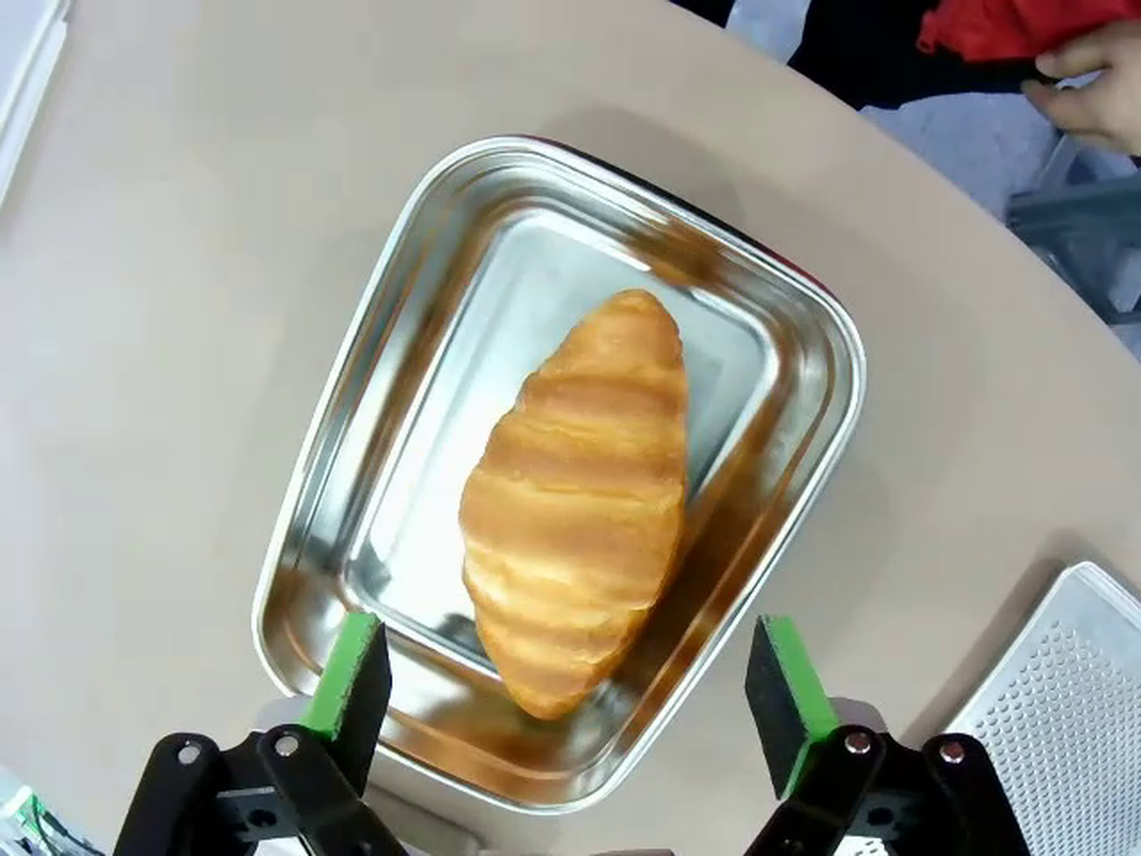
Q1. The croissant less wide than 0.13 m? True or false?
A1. true

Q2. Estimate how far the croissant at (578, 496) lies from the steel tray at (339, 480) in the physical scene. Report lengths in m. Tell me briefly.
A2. Roughly 0.077 m in a straight line.

